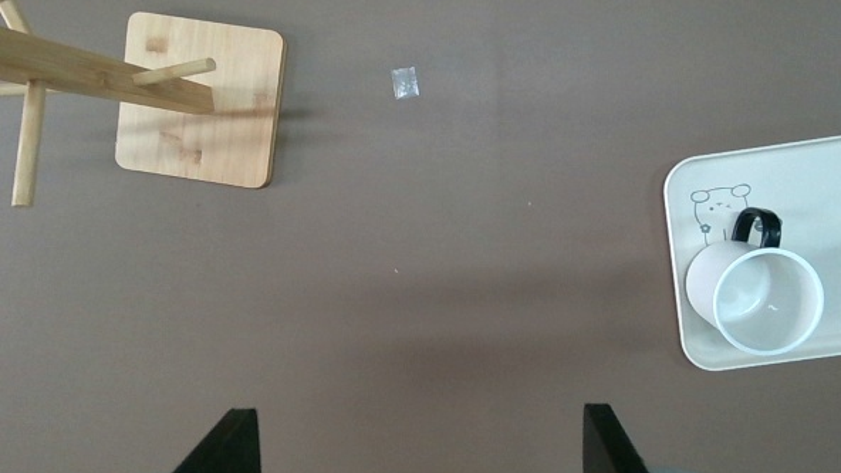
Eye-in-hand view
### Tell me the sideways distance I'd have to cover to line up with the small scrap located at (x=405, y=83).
4.4 cm left.

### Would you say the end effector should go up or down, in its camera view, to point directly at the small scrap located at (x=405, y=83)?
Up.

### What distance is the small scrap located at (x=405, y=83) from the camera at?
About 55.4 cm.

